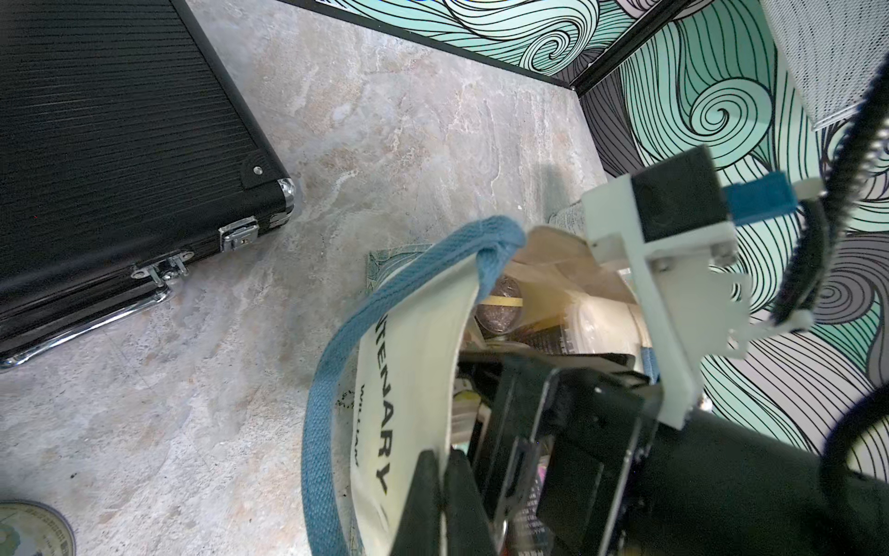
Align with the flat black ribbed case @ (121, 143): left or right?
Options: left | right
left
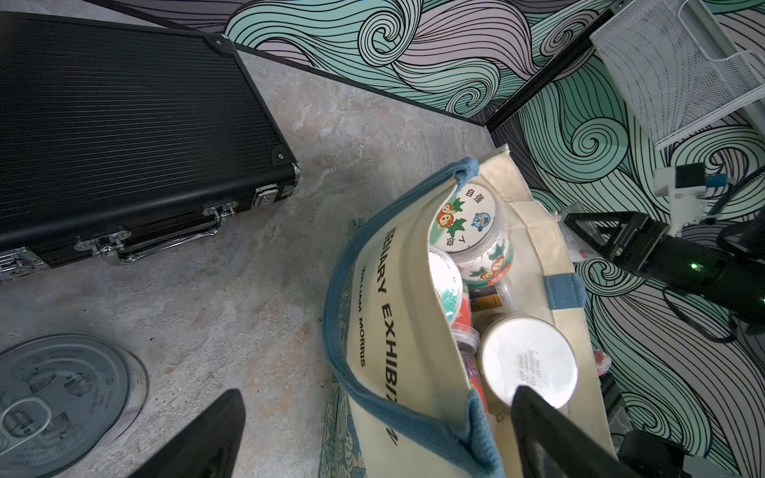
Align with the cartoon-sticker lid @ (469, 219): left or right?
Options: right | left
right
